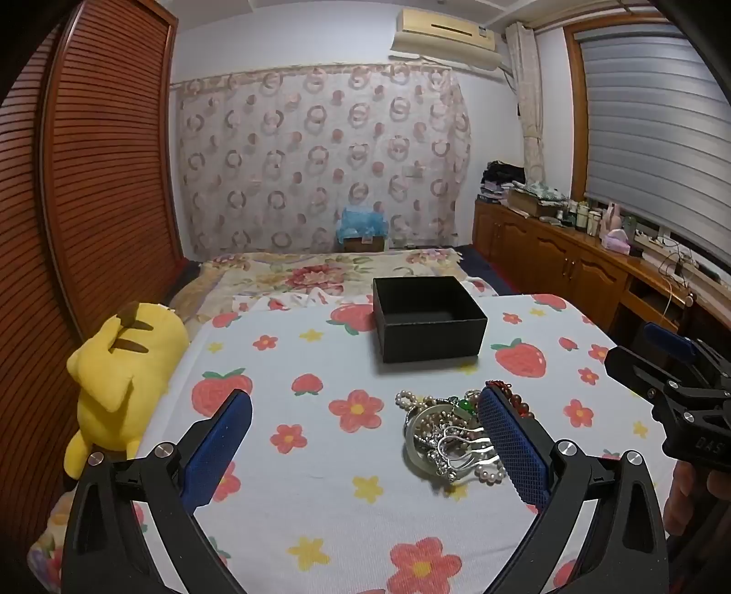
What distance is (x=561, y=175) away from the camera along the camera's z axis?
1540mm

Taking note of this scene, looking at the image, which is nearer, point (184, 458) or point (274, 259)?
point (184, 458)

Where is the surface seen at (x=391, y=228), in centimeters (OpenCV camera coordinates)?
(21.3, -66.5, 219.9)

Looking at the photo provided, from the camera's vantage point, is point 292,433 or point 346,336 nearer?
point 292,433

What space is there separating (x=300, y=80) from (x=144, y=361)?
2.09 metres

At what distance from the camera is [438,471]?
197mm

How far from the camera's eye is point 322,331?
1.311 ft

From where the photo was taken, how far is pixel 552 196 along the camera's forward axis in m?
1.41

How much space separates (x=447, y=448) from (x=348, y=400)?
116mm

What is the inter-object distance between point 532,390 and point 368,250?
1.79 meters

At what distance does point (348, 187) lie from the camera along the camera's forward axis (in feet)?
6.59

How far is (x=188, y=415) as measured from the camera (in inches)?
10.03

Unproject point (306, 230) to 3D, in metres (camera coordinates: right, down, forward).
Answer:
(-0.464, -0.629, 2.117)

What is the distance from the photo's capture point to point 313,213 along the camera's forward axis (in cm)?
205.8

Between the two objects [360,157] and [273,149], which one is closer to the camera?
[273,149]

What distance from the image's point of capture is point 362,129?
1.79 m

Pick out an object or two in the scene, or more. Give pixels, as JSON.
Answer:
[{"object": "yellow plush", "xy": [117, 375]}]

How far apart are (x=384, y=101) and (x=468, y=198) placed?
1.07 meters
